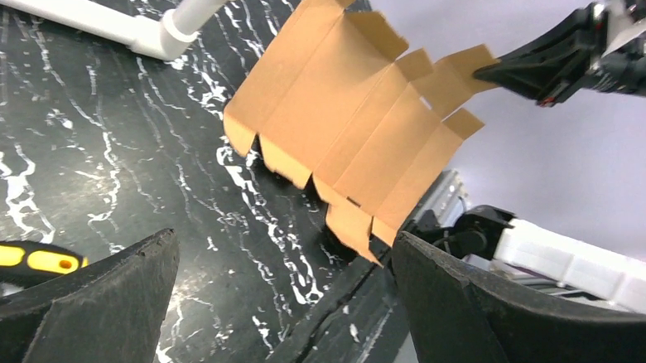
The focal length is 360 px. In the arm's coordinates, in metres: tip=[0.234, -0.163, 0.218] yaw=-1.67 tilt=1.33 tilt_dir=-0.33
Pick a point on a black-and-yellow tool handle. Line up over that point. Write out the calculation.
Black-and-yellow tool handle: at (21, 263)
Going straight down, the gripper lands at: (113, 280)
Gap right in the picture ≈ -0.067 m
Gap up in the picture ≈ 0.002 m
Picture right, in the arm's axes = (cos(yaw), sin(yaw)) = (cos(-1.67), sin(-1.67)) = (-0.099, -0.995)
Picture up, in the arm's axes = (-sin(yaw), cos(yaw)) = (0.995, -0.099)
Move = gap right × picture right + gap up × picture up = -0.067 × (-0.099, -0.995) + 0.002 × (0.995, -0.099) = (0.009, 0.066) m
Target = tip + move = (0.234, -0.163) + (0.009, 0.066) = (0.243, -0.097) m
Length of the move = √(0.009² + 0.066²) = 0.067 m
Already lined up (within 0.02 m)? 0.067 ≥ 0.02, so no
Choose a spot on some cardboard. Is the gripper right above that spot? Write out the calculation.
Cardboard: at (351, 111)
Going straight down, the gripper lands at: (113, 280)
Gap right in the picture ≈ 0.226 m
Gap up in the picture ≈ 0.222 m
Picture right, in the arm's axes = (cos(yaw), sin(yaw)) = (cos(-1.67), sin(-1.67)) = (-0.099, -0.995)
Picture up, in the arm's axes = (-sin(yaw), cos(yaw)) = (0.995, -0.099)
Move = gap right × picture right + gap up × picture up = 0.226 × (-0.099, -0.995) + 0.222 × (0.995, -0.099) = (0.199, -0.247) m
Target = tip + move = (0.234, -0.163) + (0.199, -0.247) = (0.433, -0.410) m
Length of the move = √(0.199² + (-0.247)²) = 0.317 m
Lined up (within 0.02 m)? 0.317 ≥ 0.02, so no
